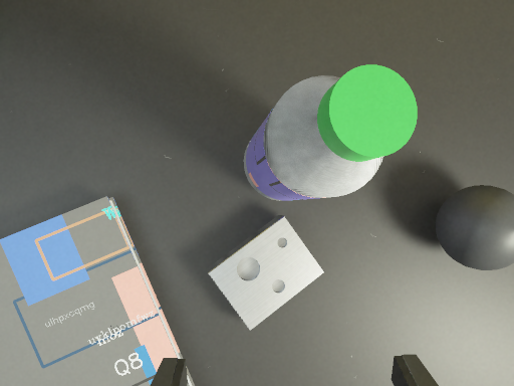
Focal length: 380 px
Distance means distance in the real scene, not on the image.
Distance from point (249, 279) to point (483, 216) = 14.9 centimetres
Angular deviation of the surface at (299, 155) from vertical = 25 deg
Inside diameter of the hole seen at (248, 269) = 1.5 centimetres
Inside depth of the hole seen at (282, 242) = 0.4 centimetres
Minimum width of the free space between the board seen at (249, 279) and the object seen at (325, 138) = 1.0 centimetres
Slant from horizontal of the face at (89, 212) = 0 deg
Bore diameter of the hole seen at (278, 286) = 0.9 centimetres
